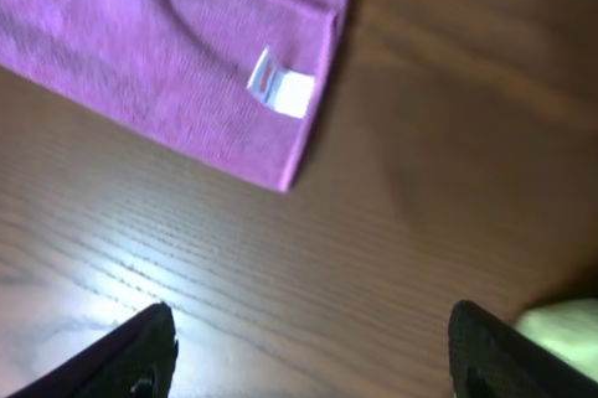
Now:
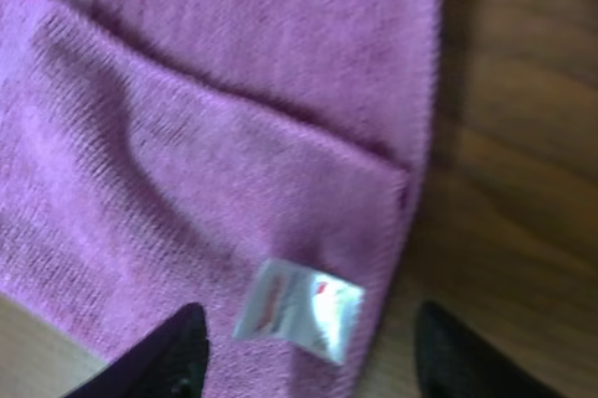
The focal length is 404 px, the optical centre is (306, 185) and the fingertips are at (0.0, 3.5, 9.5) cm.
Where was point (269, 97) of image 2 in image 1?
out of view
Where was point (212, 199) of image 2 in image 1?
[226, 33]
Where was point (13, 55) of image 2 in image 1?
out of view
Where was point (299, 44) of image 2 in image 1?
out of view
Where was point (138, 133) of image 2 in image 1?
out of view
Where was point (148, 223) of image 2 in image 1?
[187, 45]
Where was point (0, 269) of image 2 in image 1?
[82, 83]
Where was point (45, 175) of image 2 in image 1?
[111, 20]
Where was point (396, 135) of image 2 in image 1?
out of view
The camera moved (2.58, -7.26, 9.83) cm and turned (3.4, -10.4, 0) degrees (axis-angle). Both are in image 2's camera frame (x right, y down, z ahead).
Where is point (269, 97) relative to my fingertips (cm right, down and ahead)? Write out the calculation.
Match in image 1: out of view, so can't triangulate
Depth ≈ 12.7 cm
Right of the camera = (x − centre x) × depth / focal length = (269 − 306) × 12.7 / 404 = -1.2 cm
Down from the camera = (y − centre y) × depth / focal length = (97 − 185) × 12.7 / 404 = -2.8 cm
From the fingertips = (right, down, depth) − fingertips = (-1.2, -2.8, 12.7) − (0.0, 3.5, 9.5) = (-1.2, -6.3, 3.2) cm
Is that point where the fingertips would close? no
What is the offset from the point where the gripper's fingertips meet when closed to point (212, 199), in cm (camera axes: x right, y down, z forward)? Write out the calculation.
Match in image 1: (226, 33)
Lens distortion: small
Corrected for the turn = (226, 33) rotated by (-3.4, 10.4, 0) degrees = (301, 62)
Shift in y = 62 − 199 = -137 px
Pixels from centre = 62 − 185 = -123 px
Depth = (focal length × move down − pixels from centre × move ahead) / shift = (404 × (-7.26) − (-123) × 9.83) / (-137) = (-2933.04 − (-1209.09)) / (-137) = -1723.95 / (-137) = 12.6 cm
Right of the camera = (x − centre x) × depth / focal length = (212 − 306) × 12.6 / 404 = -2.9 cm
Down from the camera = (y − centre y) × depth / focal length = (199 − 185) × 12.6 / 404 = 0.4 cm
From the fingertips = (right, down, depth) − fingertips = (-2.9, 0.4, 12.6) − (0.0, 3.5, 9.5) = (-2.9, -3.1, 3.1) cm
Is that point where the fingertips would close? no
